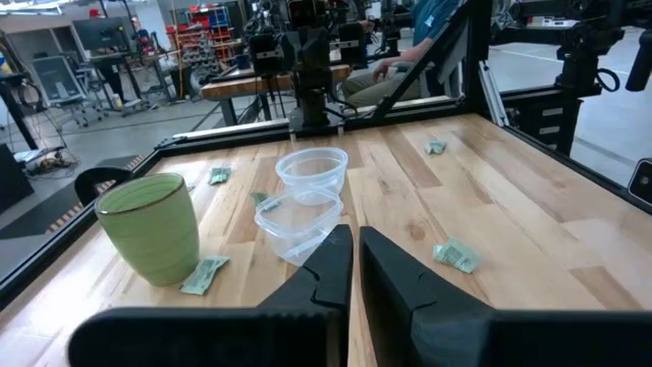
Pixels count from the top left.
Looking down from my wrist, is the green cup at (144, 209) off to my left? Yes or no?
yes

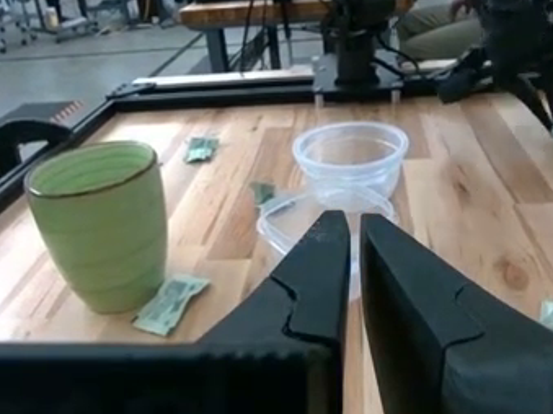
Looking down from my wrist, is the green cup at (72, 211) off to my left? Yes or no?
yes

